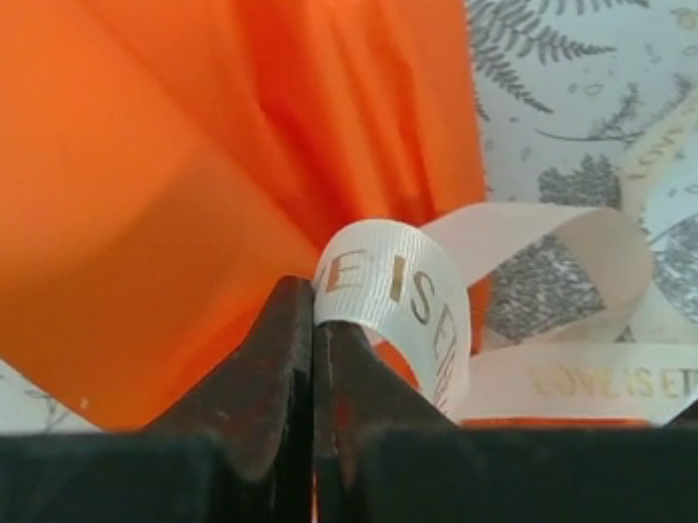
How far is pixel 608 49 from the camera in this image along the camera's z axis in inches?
13.34

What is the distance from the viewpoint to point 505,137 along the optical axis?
0.323 meters

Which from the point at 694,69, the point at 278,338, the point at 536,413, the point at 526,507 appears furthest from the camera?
the point at 694,69

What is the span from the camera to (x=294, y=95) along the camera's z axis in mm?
258

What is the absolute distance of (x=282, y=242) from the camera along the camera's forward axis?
0.686ft

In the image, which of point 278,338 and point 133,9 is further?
point 133,9

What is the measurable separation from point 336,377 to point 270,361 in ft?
0.035

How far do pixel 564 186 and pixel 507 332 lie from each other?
0.066m

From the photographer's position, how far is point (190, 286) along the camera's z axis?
19.0 cm

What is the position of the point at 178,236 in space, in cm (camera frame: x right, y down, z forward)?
(-4.1, -0.6, 18.5)

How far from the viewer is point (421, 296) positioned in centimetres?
14.2

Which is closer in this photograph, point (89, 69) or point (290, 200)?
point (89, 69)

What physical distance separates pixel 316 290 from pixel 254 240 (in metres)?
0.064

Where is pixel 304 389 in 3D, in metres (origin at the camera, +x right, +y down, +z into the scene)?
(-0.006, 0.016, 0.098)

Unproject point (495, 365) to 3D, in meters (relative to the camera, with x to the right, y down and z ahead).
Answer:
(0.043, 0.030, 0.239)

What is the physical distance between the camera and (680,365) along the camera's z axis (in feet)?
0.923

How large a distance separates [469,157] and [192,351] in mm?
117

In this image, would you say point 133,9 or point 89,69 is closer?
point 89,69

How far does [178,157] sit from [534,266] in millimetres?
175

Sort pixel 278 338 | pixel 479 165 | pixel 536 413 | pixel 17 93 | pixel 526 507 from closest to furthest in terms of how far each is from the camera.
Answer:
pixel 526 507 → pixel 278 338 → pixel 17 93 → pixel 536 413 → pixel 479 165

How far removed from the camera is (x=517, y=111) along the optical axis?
326 mm

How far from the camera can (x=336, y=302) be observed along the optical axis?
0.133 meters
